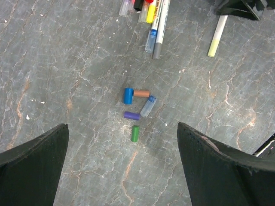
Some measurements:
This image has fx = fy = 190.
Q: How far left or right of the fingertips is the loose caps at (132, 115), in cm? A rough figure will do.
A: right 2 centimetres
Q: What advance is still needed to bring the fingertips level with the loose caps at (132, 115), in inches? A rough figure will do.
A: 5 inches
